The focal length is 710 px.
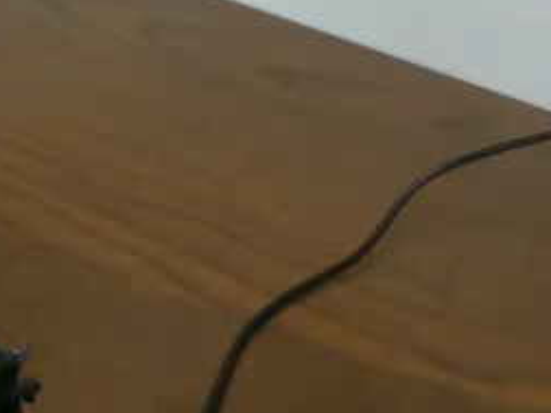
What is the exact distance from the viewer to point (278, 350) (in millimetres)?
320

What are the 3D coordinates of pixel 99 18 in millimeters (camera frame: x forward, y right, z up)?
(538, -131, 142)

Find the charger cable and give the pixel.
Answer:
(374,243)

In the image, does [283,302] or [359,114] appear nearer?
[283,302]

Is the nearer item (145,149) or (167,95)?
(145,149)

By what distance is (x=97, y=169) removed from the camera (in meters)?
0.39

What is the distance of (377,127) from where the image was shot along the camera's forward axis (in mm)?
490

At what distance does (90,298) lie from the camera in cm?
32.4

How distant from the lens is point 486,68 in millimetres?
594

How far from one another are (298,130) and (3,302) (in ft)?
0.73

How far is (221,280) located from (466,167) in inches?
8.24

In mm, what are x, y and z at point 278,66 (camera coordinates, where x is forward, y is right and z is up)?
(537, 3, 107)

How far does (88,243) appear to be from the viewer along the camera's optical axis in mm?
350

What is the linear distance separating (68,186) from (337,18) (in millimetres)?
320

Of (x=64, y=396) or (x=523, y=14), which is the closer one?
(x=64, y=396)

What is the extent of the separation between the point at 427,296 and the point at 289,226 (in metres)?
0.08

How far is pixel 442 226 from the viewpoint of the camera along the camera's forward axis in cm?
41.5

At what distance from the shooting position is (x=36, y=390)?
27.9 centimetres
